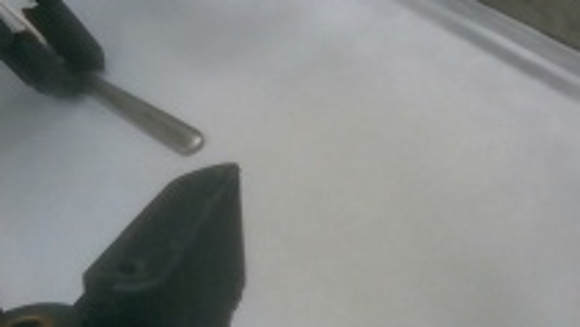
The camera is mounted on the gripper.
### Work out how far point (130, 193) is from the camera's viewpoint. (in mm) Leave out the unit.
273

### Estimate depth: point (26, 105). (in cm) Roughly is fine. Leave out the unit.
34

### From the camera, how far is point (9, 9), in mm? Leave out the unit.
398

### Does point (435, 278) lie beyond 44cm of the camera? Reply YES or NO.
NO

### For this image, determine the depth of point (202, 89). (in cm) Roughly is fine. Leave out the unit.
31

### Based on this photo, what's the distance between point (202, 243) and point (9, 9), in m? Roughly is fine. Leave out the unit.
0.37

